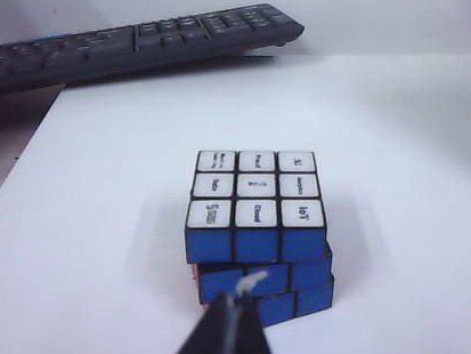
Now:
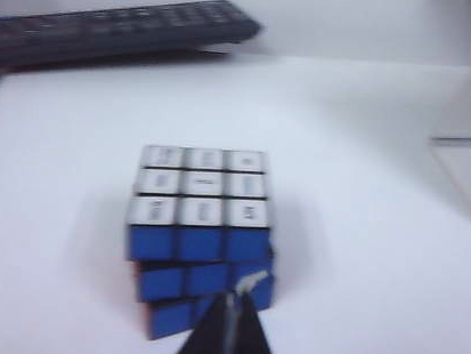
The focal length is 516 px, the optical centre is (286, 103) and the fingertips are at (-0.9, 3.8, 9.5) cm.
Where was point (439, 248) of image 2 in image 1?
out of view
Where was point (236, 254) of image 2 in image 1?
[293, 254]
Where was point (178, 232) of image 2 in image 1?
[235, 234]
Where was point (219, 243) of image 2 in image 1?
[276, 244]
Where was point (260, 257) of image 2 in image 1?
[317, 257]
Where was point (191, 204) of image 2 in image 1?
[247, 206]
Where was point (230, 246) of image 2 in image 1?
[287, 246]
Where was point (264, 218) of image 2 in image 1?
[318, 218]
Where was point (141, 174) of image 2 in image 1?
[197, 178]
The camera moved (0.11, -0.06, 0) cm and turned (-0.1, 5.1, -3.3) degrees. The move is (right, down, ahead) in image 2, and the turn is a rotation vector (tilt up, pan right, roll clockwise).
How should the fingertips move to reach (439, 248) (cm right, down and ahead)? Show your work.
In image 1: out of view, so can't triangulate
Estimated depth ≈ 29.5 cm
Right of the camera = (x − centre x) × depth / focal length = (439 − 286) × 29.5 / 516 = 8.7 cm
Down from the camera = (y − centre y) × depth / focal length = (248 − 103) × 29.5 / 516 = 8.3 cm
From the fingertips = (right, down, depth) − fingertips = (8.7, 8.3, 29.5) − (-0.9, 3.8, 9.5) = (9.6, 4.5, 20.0) cm
Would the fingertips close on that exact spot? no
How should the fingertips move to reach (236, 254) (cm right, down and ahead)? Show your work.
In image 1: (293, 254)
Lens distortion: small
Corrected for the turn = (293, 254) rotated by (0.1, -5.1, 3.3) degrees = (238, 252)
Disparity in x = 238 − 236 = 2 px, too small to triangulate
Estimated depth ≈ 21.3 cm
Right of the camera = (x − centre x) × depth / focal length = (236 − 286) × 21.3 / 516 = -2.1 cm
Down from the camera = (y − centre y) × depth / focal length = (254 − 103) × 21.3 / 516 = 6.2 cm
From the fingertips = (right, down, depth) − fingertips = (-2.1, 6.2, 21.3) − (-0.9, 3.8, 9.5) = (-1.2, 2.4, 11.8) cm
Would the fingertips close on that exact spot? no
